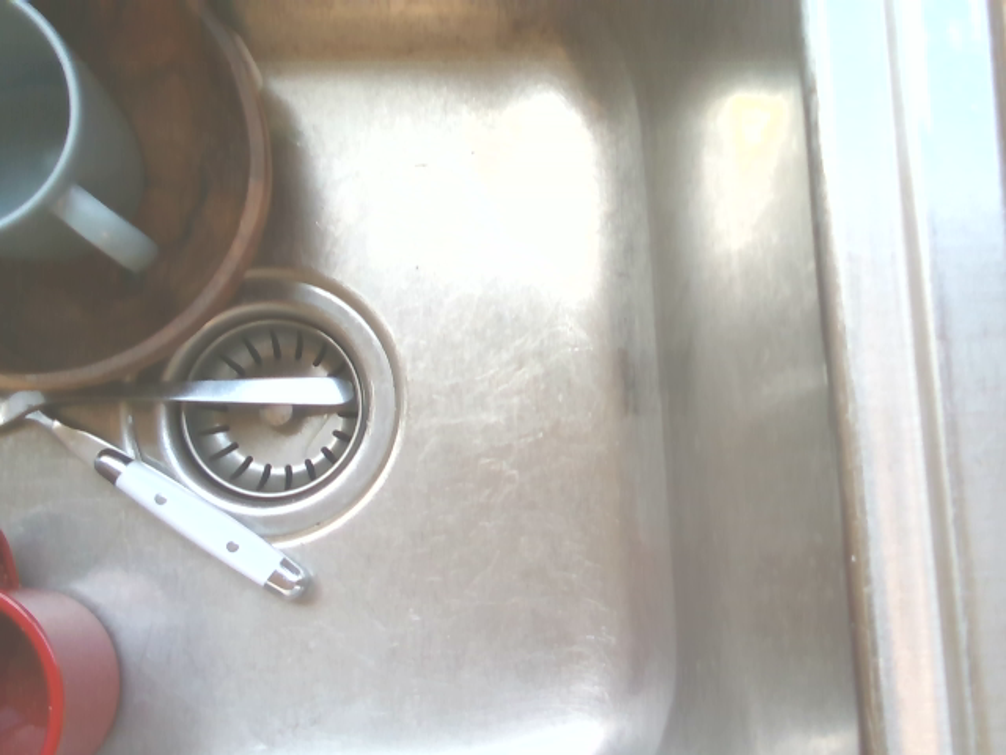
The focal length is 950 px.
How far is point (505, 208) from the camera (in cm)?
41.4
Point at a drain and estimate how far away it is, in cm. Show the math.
Pixel: (274, 452)
Edges: (258, 323), (284, 496)
Span in the image = √((284 - 258)² + (496 - 323)²) = 175 px
Physical span ≈ 7.6 cm
Depth = focal length × physical span / span in the image = 950 × 7.6 / 175 = 41.3 cm
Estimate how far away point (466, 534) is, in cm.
40.6
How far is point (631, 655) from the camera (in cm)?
40.3
